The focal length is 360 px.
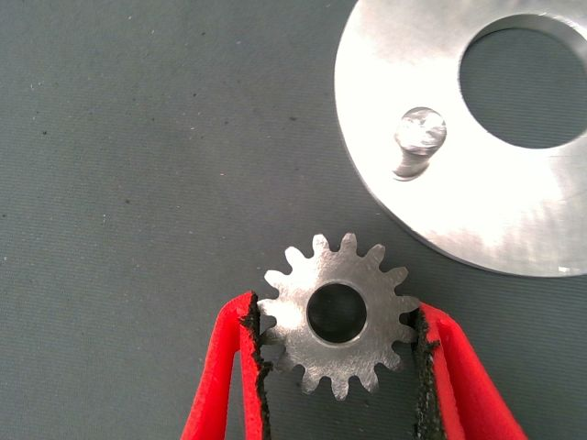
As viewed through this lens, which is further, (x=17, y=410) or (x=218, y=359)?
(x=17, y=410)

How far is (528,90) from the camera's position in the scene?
13.1 cm

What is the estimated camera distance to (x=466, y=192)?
121 millimetres

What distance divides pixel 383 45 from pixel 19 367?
176 mm

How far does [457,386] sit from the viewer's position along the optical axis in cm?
7.3

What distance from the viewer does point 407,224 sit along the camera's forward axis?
0.121 meters

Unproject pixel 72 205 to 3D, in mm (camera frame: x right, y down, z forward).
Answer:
(-86, -7, 134)

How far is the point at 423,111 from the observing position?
99 mm

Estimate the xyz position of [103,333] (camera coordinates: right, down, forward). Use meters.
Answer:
(-0.071, 0.039, 0.127)

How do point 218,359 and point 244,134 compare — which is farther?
point 244,134

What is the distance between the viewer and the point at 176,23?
143 millimetres

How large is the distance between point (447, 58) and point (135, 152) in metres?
0.121

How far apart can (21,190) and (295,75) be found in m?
0.115

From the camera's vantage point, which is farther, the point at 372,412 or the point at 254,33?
the point at 254,33

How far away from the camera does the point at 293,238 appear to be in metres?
0.128

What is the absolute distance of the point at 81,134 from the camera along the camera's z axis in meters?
0.138

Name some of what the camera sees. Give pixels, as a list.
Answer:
- planetary gear (337, 314)

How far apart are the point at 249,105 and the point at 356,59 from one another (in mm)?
43
